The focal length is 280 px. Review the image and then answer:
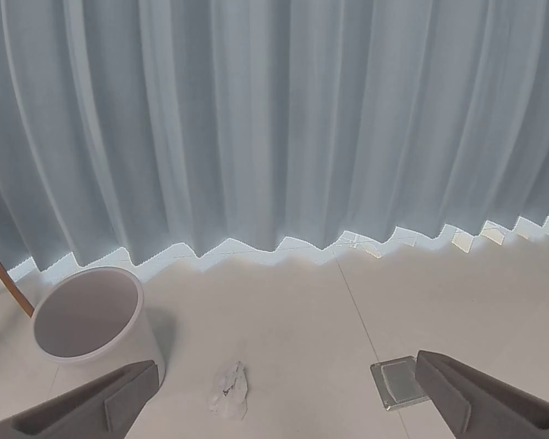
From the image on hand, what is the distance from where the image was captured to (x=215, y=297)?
786 millimetres

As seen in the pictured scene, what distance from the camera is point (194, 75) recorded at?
0.639 metres

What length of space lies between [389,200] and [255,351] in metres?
0.580

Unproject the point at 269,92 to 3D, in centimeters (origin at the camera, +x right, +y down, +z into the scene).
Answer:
(-1.4, -29.5, 63.2)

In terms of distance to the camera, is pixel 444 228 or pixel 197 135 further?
pixel 444 228

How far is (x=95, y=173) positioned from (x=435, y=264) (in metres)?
1.110

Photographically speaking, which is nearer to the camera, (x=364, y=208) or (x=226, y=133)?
(x=226, y=133)

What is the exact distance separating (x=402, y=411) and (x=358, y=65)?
0.791 meters

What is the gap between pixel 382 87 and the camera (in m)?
0.666

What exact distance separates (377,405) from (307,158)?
62.6cm

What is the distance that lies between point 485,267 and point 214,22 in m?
1.105

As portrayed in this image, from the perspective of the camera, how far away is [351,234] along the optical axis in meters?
0.980

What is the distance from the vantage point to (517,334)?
0.594 metres

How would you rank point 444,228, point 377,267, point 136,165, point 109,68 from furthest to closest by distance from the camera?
point 444,228, point 377,267, point 136,165, point 109,68

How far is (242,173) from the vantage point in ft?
2.591

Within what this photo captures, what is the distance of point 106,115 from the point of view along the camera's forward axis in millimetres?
625

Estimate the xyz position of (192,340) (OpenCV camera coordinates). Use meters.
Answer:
(-0.206, 0.298, 0.663)

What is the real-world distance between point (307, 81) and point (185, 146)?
341mm

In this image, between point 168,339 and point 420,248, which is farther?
point 420,248

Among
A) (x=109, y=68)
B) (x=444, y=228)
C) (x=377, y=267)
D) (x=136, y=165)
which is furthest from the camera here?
(x=444, y=228)

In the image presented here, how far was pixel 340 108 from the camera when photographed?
665mm

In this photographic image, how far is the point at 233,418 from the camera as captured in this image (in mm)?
500

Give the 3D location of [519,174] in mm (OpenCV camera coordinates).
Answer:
(878, -168, 816)
